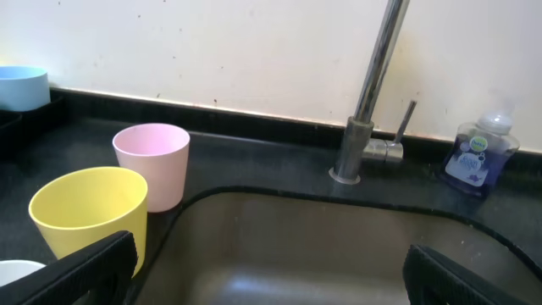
Input: To drag a cursor across this photo from the pink cup to the soap bottle at column 478, row 152, which way would you move the mouse, left or right?
Output: Right
Input: If sunlight bounced off a mirror at the faucet and landed on the pink cup, which way in the frame would the reflected light travel, right or left?
Output: Left
Input: If a reach ended at the faucet instead of the soap bottle at column 478, row 152, which way must the arm go to fix it, left or right?
Output: Right
Input: If this photo were flipped upside down, would the faucet appear above the soap bottle at column 478, row 152?
Output: No
